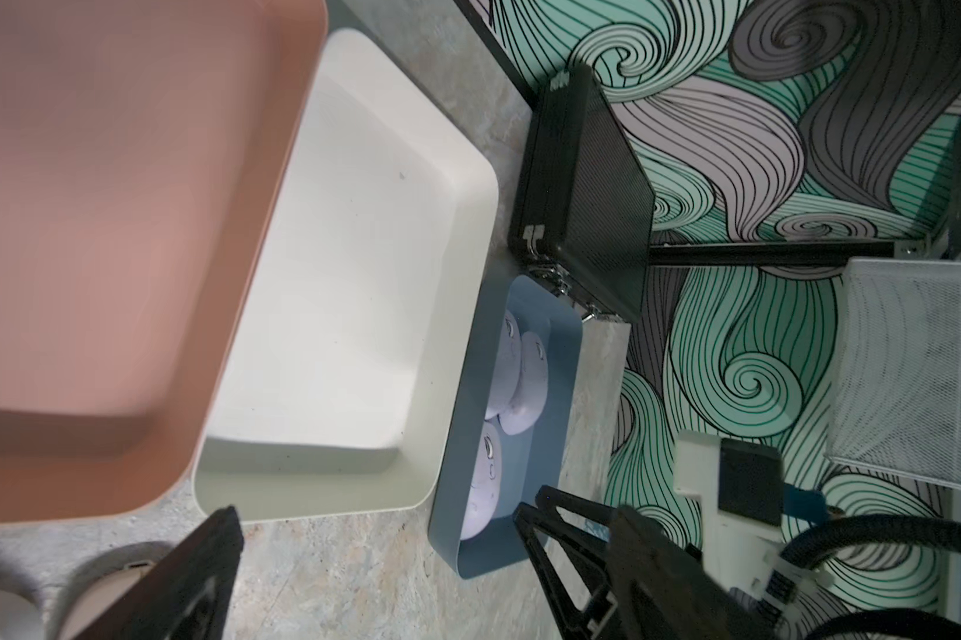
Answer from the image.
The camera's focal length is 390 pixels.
### Fingertips to the pink tray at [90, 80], what's the distance?
(a) 226 mm
(b) 115 mm
(a) 226 mm

